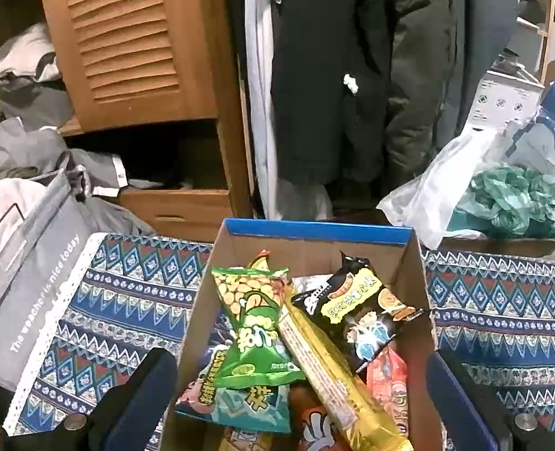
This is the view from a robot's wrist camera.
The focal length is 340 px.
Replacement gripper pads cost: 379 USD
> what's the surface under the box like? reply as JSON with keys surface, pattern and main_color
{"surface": "cloth", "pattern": "geometric bands", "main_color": "blue"}
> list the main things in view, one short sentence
Snack packets, a cardboard box, patterned cloth, a wooden cabinet, hanging clothes, gray fabric, plastic bags and gripper fingers.
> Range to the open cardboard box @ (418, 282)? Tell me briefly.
The open cardboard box @ (418, 282) appears at a camera distance of 32.6 centimeters.
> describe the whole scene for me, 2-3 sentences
A box of colorful snack packets sits on a patterned cloth, with dark gripper fingers reaching in from the bottom left and right. Behind it are a wooden cabinet with a slatted door and some hanging dark clothes. Gray fabric is piled on the left, and plastic bags sit on the right.
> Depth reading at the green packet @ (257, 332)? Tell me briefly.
The green packet @ (257, 332) appears at a camera distance of 28.4 centimeters.
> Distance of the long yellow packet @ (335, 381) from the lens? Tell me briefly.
The long yellow packet @ (335, 381) appears at a camera distance of 25.6 centimeters.
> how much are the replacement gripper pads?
379 USD
